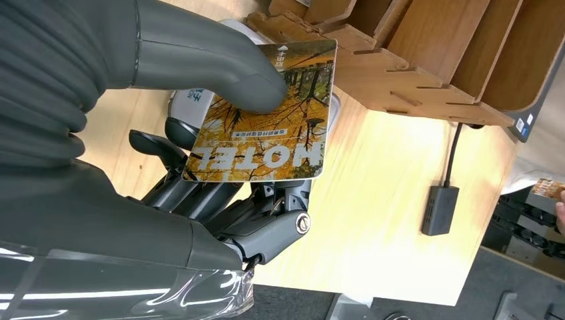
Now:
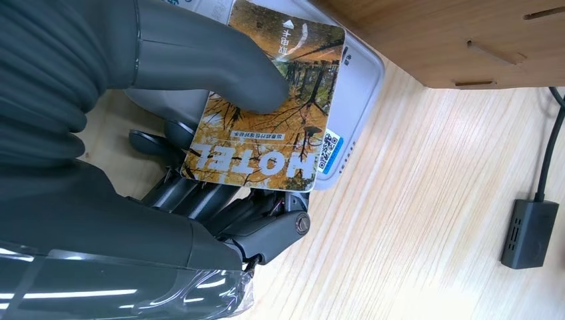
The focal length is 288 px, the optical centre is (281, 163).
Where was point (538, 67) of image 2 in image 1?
[429, 108]
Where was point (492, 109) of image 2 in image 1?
[413, 120]
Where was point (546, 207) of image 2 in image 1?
[450, 191]
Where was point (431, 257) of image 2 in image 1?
[373, 230]
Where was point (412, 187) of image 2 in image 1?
[359, 180]
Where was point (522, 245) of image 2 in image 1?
[434, 218]
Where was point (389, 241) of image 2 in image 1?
[343, 220]
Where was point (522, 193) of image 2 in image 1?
[436, 181]
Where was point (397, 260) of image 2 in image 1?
[349, 233]
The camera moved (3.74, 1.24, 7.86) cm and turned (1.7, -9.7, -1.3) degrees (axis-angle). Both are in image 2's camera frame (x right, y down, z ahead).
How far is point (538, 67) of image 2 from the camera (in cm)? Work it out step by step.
In image 1: (429, 108)
Lens distortion: small
Corrected for the turn = (429, 108) rotated by (-1.7, 9.7, 1.3) degrees = (497, 115)
Shift in y = 115 - 67 = 48 px
Pixels from centre = 115 - 163 = -48 px
Depth = (focal length * move down - pixels from centre * move ahead) / shift = (288 * 1.24 - (-48) * 7.86) / 48 = (357.12 - (-377.28)) / 48 = 734.4 / 48 = 15.3 cm
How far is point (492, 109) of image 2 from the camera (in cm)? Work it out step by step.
In image 1: (413, 120)
Lens distortion: small
Corrected for the turn = (413, 120) rotated by (-1.7, 9.7, 1.3) degrees = (478, 129)
Shift in y = 129 - 109 = 20 px
Pixels from centre = 129 - 163 = -34 px
Depth = (focal length * move down - pixels from centre * move ahead) / shift = (288 * 1.24 - (-34) * 7.86) / 20 = (357.12 - (-267.24)) / 20 = 624.36 / 20 = 31.2 cm
